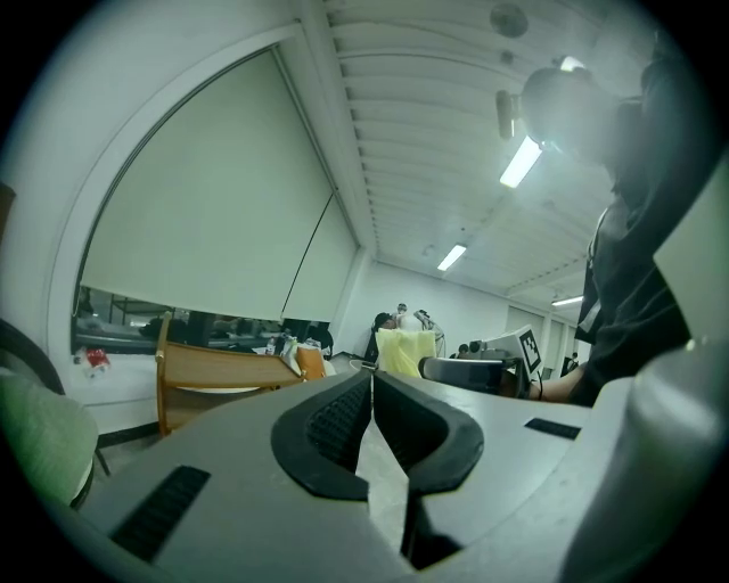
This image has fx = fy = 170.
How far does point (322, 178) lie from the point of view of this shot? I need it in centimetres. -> About 179.2 centimetres
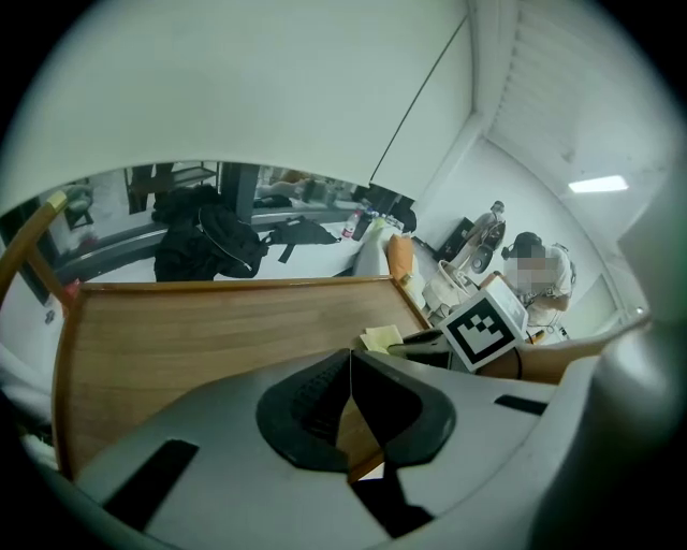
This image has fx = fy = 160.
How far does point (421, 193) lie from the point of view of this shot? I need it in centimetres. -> About 226.4 centimetres
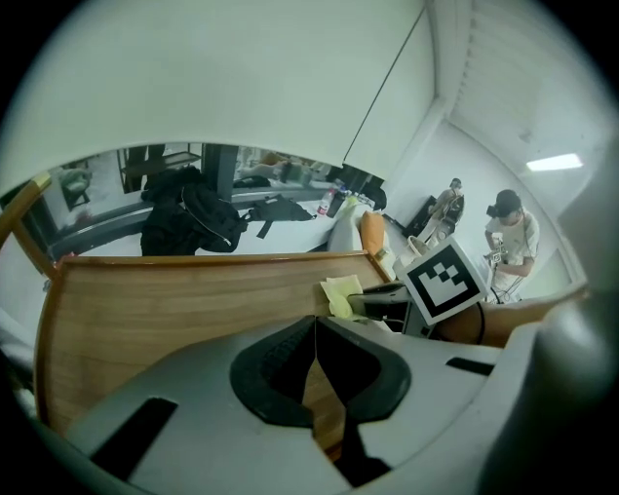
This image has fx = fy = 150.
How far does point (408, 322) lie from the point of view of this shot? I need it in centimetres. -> About 13.1 centimetres
